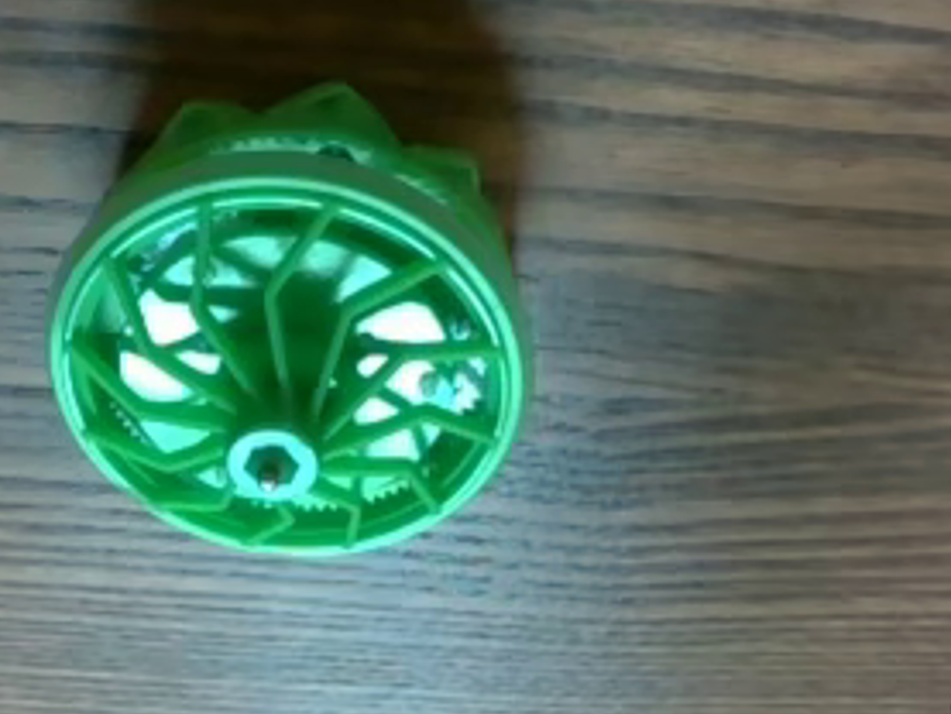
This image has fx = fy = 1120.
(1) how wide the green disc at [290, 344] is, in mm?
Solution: 48 millimetres
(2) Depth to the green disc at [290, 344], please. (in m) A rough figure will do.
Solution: 0.11 metres
